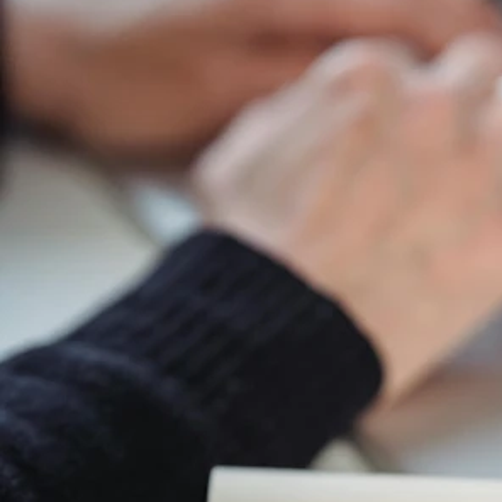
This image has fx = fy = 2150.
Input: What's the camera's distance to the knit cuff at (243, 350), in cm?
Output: 61.2 cm
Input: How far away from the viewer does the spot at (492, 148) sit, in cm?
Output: 71.2 cm
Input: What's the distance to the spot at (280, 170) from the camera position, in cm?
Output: 69.5 cm
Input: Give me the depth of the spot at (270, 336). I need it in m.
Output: 0.620 m
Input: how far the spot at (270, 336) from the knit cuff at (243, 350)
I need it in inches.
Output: 0.4 in
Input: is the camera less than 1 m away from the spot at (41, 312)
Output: yes
